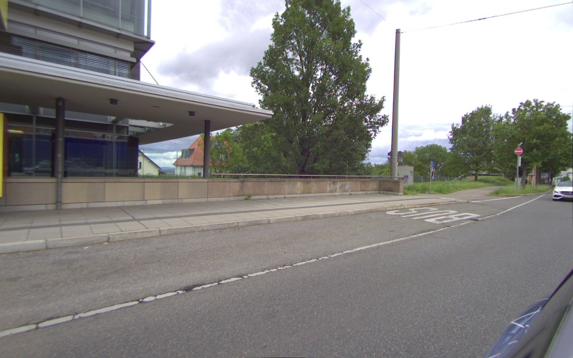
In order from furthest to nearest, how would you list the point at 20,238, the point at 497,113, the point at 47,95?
the point at 497,113 > the point at 47,95 > the point at 20,238

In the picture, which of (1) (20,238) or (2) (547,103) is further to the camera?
(2) (547,103)

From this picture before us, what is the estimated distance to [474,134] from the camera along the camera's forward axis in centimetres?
4999

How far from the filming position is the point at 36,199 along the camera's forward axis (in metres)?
8.49

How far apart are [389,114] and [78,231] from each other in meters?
19.8

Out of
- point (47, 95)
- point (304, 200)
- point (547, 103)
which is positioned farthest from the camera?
point (547, 103)

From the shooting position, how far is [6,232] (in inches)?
227

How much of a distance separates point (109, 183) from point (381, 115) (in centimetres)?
1734

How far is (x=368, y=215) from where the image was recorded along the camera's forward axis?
10.5 metres

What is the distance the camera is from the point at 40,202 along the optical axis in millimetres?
8543

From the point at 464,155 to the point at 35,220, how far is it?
58.0 meters

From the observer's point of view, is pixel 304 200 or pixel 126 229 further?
pixel 304 200

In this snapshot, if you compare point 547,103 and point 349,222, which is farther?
point 547,103

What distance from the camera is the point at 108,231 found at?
20.4ft

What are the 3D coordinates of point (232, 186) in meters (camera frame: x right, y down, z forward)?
(-2.12, 0.44, 12.46)

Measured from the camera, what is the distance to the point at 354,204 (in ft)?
39.9

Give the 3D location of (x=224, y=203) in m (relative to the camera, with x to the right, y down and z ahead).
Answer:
(-2.19, 1.00, 11.08)

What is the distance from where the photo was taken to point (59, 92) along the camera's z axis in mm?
8202

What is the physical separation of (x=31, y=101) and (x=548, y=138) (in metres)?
38.1

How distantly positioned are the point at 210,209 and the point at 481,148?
55531mm

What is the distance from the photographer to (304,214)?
9265mm

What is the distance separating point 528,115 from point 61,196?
4047 cm

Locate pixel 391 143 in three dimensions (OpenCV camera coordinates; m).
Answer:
(7.53, -2.11, 20.57)
